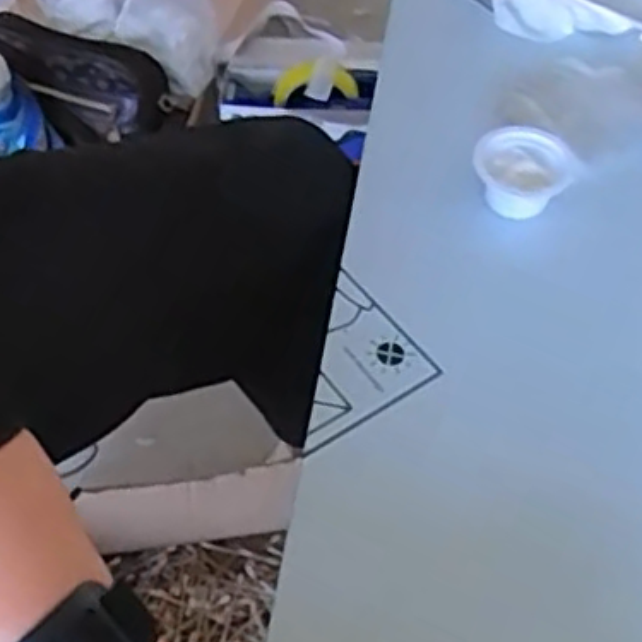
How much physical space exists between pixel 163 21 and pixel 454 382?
2.536ft

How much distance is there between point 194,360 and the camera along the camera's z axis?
671 mm

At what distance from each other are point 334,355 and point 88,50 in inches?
28.50

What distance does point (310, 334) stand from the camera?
2.098 feet

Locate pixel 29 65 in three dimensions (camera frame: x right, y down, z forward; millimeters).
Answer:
(-341, -298, 1095)

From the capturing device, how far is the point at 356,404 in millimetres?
466

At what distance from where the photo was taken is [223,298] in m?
0.644

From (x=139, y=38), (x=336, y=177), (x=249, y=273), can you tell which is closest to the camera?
(x=336, y=177)

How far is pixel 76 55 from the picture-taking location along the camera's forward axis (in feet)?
3.521

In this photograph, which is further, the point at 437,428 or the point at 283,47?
the point at 283,47

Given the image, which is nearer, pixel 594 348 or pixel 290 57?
pixel 594 348

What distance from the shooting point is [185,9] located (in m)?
1.115

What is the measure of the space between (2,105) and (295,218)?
0.581 meters

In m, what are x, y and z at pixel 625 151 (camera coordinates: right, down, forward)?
(0.178, -0.099, 0.568)

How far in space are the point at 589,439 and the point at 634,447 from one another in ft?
0.066

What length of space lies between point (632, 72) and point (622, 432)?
0.263 meters

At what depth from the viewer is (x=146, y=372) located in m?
0.680

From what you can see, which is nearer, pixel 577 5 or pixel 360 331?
pixel 360 331

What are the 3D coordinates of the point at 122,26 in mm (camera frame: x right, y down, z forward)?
(-236, -351, 1118)

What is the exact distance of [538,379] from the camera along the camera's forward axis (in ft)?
1.576

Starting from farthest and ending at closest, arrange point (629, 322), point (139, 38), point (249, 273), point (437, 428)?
point (139, 38)
point (249, 273)
point (629, 322)
point (437, 428)

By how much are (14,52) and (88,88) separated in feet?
0.331

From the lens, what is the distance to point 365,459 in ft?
1.475
